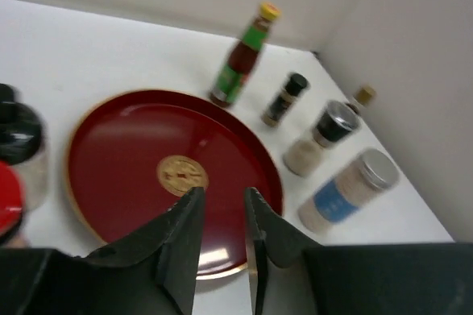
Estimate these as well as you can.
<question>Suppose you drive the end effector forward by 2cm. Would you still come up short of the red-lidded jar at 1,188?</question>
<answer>yes</answer>
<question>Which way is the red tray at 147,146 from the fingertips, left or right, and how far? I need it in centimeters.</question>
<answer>11.6cm left, roughly.</answer>
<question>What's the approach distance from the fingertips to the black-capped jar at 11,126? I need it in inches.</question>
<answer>About 3.9in.</answer>
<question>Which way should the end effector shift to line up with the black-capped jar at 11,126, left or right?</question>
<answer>Left, as far as I can tell.</answer>
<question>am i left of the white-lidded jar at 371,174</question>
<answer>yes</answer>
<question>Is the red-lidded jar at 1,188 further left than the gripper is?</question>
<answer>yes</answer>
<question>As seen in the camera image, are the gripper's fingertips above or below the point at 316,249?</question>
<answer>The gripper's fingertips appear above the point at 316,249 in the camera image.</answer>
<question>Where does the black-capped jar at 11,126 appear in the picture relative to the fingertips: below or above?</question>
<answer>In the picture, the black-capped jar at 11,126 is above the fingertips.</answer>
